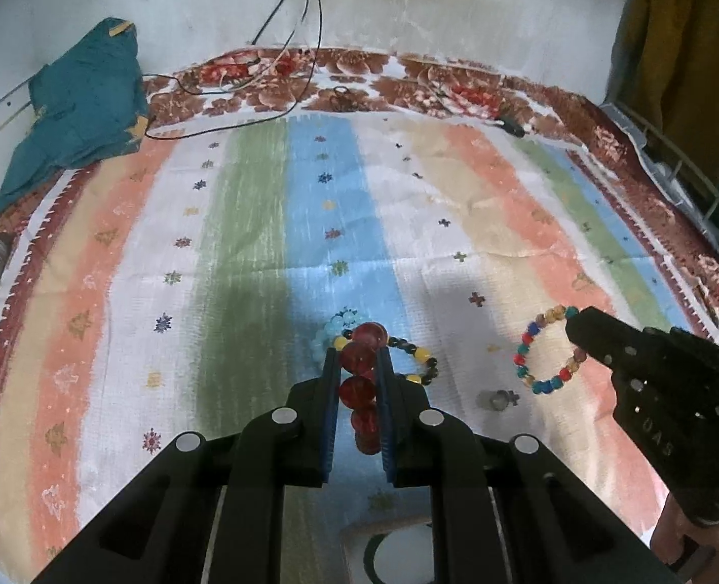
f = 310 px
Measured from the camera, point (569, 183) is 21.5 inches away.
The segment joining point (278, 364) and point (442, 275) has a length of 7.8 inches.
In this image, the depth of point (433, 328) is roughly 11.9 inches.
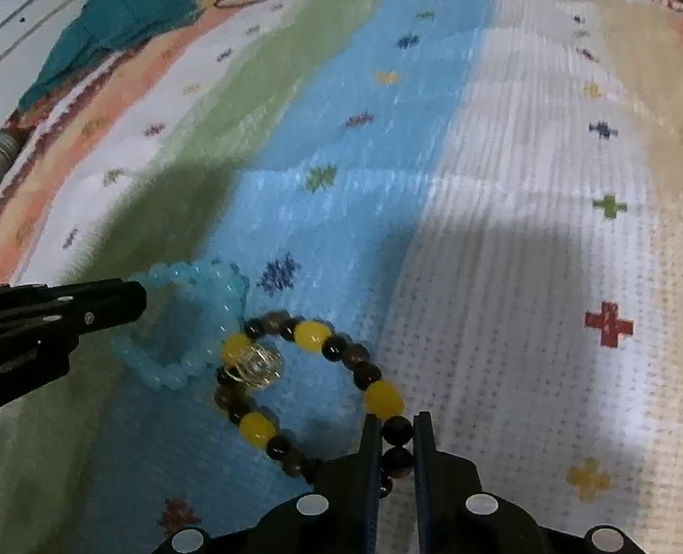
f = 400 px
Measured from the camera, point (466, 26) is 11.2 inches away.
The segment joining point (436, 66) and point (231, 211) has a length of 6.7 inches.
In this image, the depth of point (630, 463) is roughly 3.9 inches.
